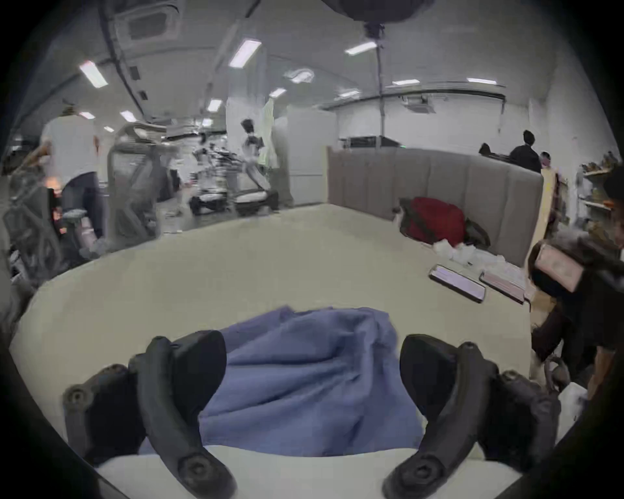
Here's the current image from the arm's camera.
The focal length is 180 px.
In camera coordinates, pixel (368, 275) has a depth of 42.9 centimeters.
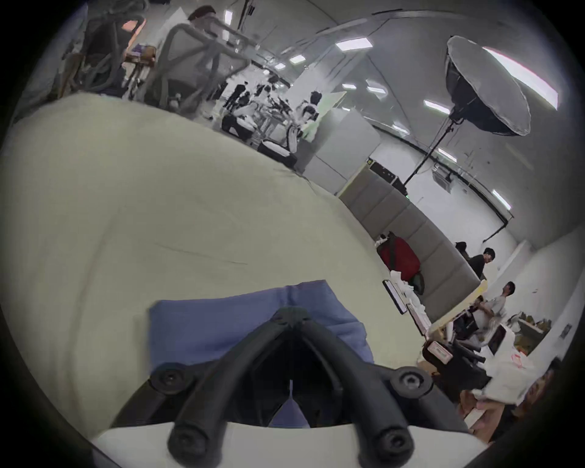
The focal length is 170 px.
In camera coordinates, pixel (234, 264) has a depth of 25.1 centimeters.
